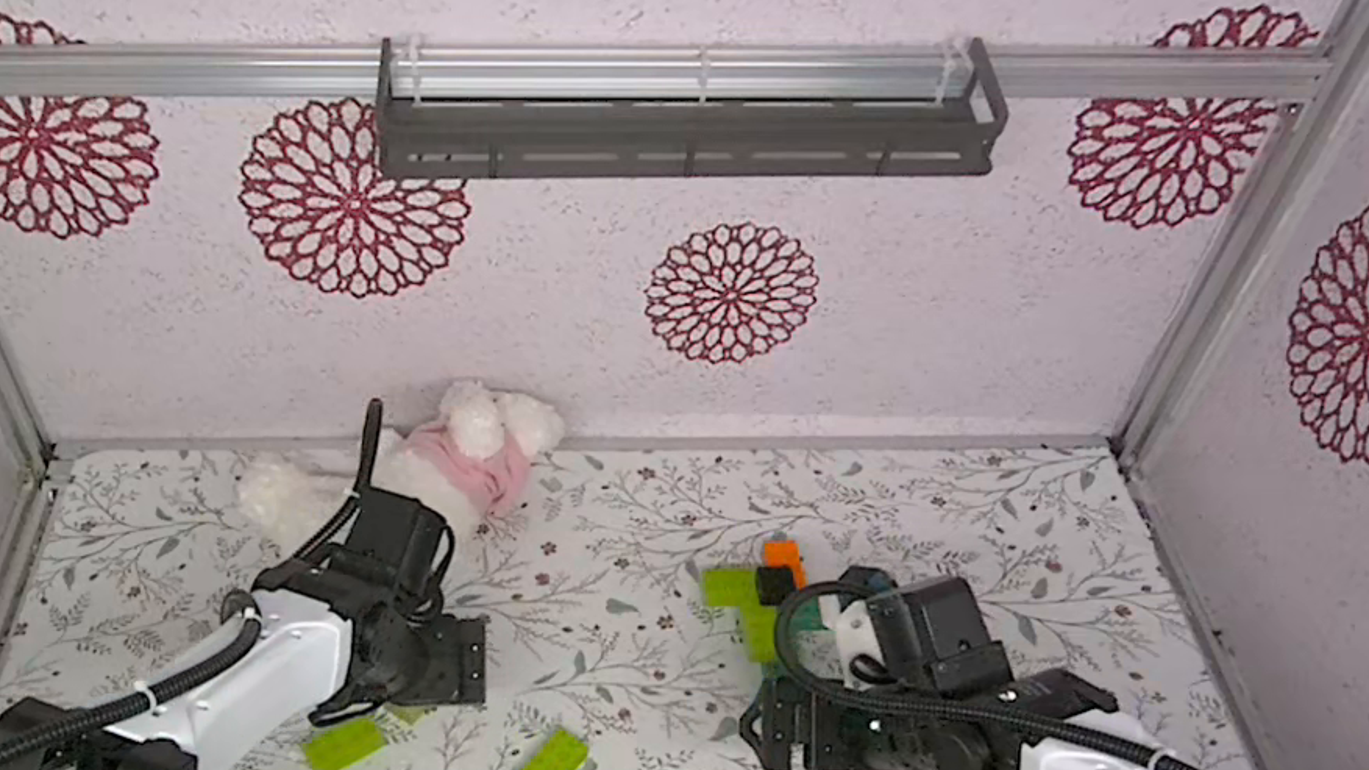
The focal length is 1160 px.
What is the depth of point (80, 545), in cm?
116.2
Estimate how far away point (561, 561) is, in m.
1.15
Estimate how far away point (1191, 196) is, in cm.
106.4
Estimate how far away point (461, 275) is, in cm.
112.3
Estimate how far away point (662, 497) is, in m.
1.19
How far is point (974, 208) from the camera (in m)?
1.07
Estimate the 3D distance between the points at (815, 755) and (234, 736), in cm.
40.3
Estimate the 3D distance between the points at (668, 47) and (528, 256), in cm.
23.5
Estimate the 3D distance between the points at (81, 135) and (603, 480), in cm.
58.3
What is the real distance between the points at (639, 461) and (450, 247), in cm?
30.1
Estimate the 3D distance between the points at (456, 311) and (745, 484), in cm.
34.7
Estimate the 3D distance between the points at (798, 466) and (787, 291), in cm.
18.9
